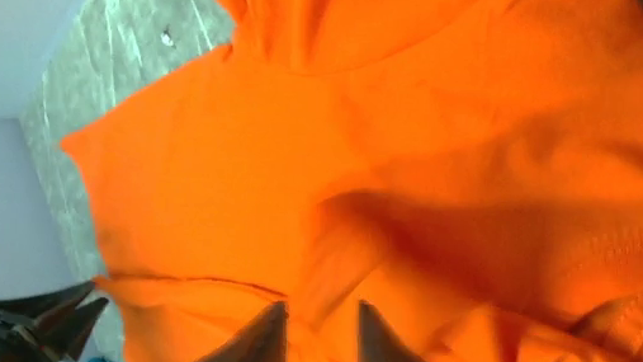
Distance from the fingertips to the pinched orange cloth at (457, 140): 0.109 m.
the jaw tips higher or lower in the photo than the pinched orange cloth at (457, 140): Lower.
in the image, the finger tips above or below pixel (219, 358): Above.
